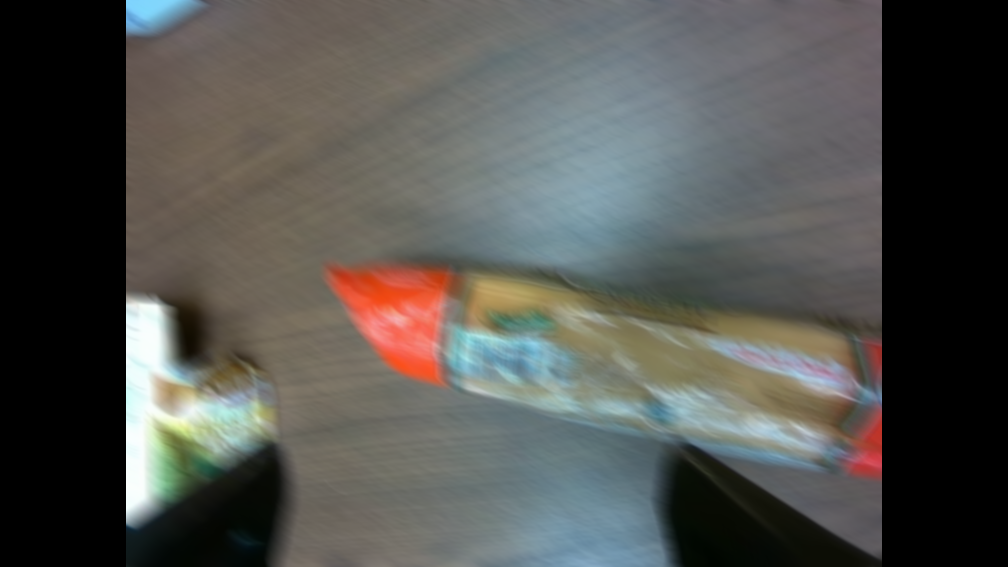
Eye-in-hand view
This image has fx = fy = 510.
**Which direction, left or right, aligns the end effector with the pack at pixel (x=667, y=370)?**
right

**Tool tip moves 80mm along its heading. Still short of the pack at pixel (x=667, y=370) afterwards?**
yes

